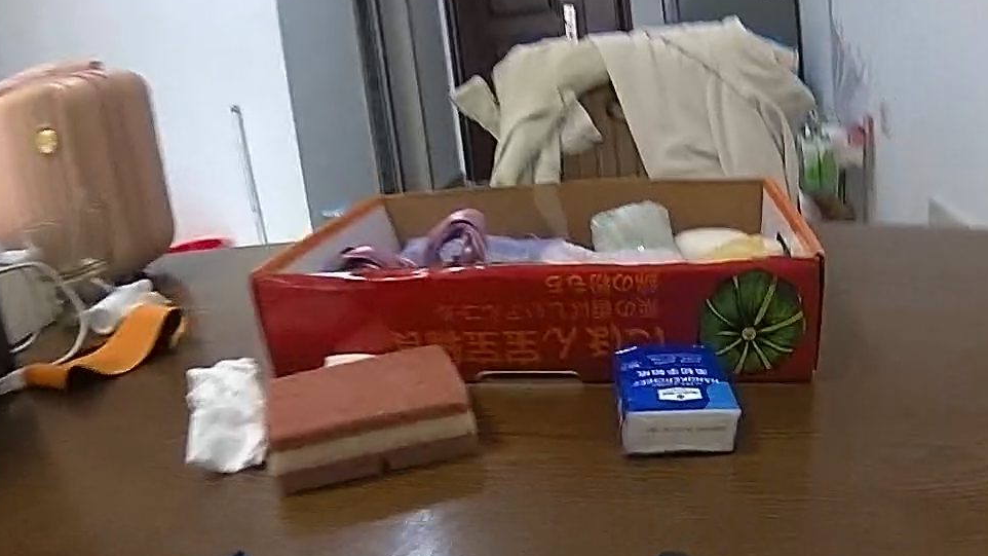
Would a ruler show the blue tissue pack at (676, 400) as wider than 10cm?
No
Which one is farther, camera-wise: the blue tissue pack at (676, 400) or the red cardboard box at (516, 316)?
The red cardboard box
